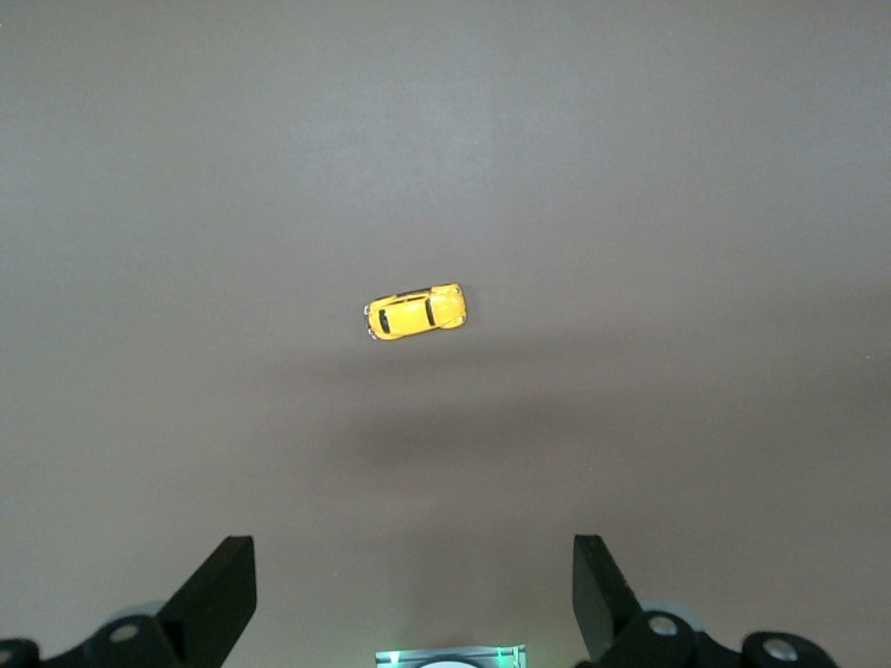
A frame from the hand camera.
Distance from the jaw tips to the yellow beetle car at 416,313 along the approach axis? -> 0.413 metres or so.
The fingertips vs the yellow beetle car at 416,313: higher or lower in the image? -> In the image, the fingertips appear lower than the yellow beetle car at 416,313.
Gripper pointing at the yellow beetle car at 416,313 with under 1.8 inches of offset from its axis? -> nope
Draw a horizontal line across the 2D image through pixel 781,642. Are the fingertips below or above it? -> In the 2D image, the fingertips are above pixel 781,642.
